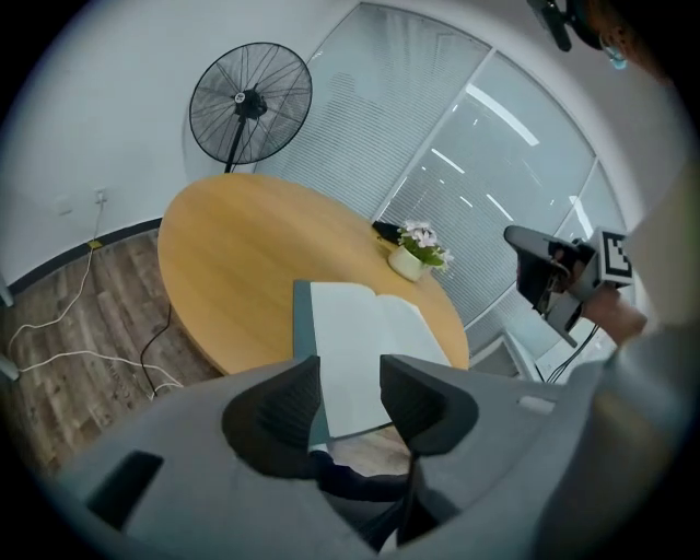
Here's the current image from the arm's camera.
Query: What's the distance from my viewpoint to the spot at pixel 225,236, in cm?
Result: 23.7 centimeters
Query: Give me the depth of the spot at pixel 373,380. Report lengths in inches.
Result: 7.4 inches
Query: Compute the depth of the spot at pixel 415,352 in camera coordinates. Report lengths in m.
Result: 0.271 meters
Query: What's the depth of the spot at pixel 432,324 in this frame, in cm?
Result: 40.0 centimeters
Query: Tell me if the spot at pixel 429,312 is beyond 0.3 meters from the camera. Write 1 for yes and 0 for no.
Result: 1
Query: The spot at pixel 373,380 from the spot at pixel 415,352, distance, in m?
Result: 0.120 meters
